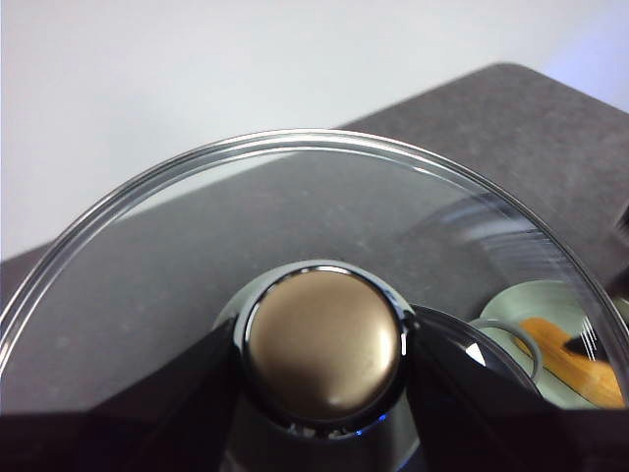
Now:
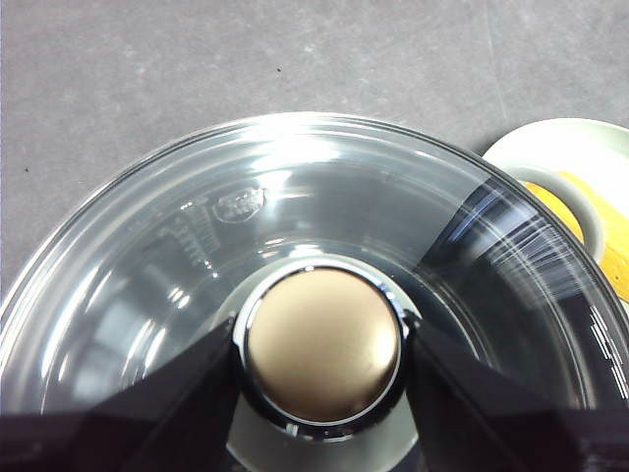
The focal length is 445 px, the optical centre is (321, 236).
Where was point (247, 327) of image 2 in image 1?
moved
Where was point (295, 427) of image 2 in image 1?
moved
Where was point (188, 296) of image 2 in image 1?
hidden
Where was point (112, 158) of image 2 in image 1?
hidden
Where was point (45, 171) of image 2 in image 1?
hidden
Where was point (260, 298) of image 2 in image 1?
moved
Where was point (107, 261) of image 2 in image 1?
hidden
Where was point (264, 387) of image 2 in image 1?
moved
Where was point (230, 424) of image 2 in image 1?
moved
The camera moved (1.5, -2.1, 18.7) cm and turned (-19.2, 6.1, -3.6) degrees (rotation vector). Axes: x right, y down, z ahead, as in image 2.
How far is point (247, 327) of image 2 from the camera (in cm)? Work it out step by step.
Match in image 1: it moved, so can't triangulate
Depth ≈ 11.6 cm
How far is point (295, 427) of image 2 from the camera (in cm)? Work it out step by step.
Match in image 1: it moved, so can't triangulate
Depth ≈ 10.7 cm
